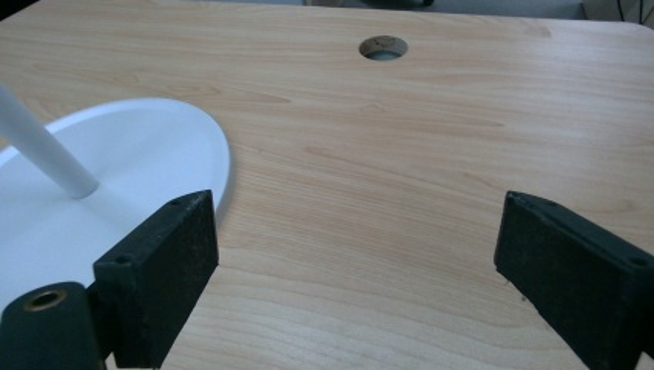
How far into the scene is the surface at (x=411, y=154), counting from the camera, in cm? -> 24.6 cm
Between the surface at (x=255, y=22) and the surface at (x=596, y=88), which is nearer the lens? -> the surface at (x=596, y=88)
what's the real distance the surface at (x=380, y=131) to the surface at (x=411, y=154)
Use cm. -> 3.3 cm
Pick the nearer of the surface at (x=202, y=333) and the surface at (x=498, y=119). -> the surface at (x=202, y=333)
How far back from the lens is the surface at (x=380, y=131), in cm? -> 26.3 cm
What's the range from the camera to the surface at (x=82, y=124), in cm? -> 29.0 cm
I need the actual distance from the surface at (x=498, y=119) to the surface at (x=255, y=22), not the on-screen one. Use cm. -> 30.1 cm
